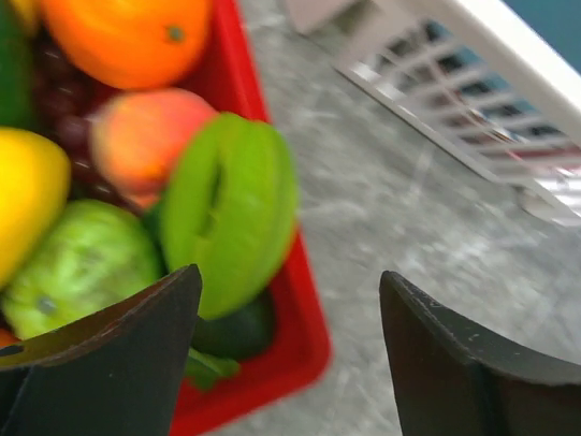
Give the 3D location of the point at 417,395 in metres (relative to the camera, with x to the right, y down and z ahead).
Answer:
(0.030, 0.042, 0.098)

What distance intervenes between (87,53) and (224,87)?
6.7 cm

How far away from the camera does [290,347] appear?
242 mm

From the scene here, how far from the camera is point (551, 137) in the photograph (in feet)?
0.769

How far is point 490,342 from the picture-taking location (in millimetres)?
83

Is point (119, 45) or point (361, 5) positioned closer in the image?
point (119, 45)

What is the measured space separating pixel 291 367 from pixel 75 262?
12.3 centimetres

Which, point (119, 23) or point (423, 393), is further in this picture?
point (119, 23)

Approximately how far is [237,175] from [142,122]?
61 mm

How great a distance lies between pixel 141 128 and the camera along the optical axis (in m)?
0.203

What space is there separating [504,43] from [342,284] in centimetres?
20.0

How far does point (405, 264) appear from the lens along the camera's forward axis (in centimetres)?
34.0

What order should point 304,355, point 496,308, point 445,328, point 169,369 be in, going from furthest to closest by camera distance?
point 496,308, point 304,355, point 169,369, point 445,328

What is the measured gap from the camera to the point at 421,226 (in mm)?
345

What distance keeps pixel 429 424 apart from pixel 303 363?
0.149m

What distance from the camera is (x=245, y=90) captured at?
21.8cm

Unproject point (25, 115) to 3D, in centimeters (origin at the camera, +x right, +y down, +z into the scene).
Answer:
(-11.2, -4.3, 18.1)

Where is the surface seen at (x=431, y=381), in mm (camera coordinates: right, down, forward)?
(30, 35, 86)

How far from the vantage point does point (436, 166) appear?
351 millimetres

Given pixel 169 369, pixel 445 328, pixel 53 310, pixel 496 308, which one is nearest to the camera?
pixel 445 328

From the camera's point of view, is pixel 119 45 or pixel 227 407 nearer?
pixel 119 45

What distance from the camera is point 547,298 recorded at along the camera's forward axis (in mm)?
392

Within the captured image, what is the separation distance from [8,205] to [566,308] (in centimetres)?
45.9
